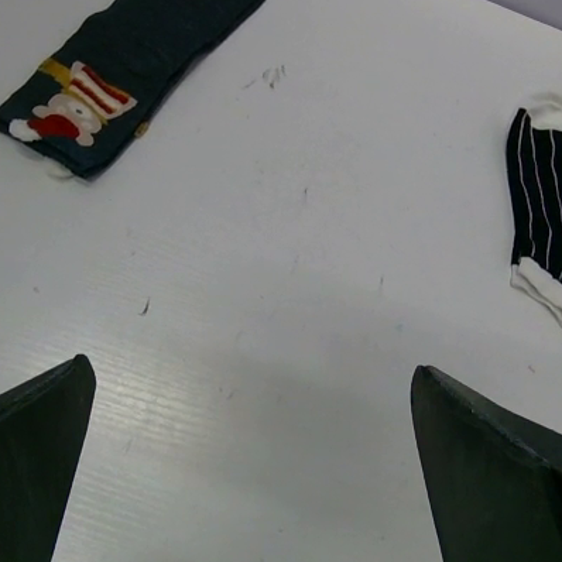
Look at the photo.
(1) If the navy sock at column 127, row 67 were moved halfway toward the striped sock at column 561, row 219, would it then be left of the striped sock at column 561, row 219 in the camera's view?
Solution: yes
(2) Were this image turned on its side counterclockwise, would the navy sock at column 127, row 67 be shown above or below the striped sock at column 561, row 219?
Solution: below
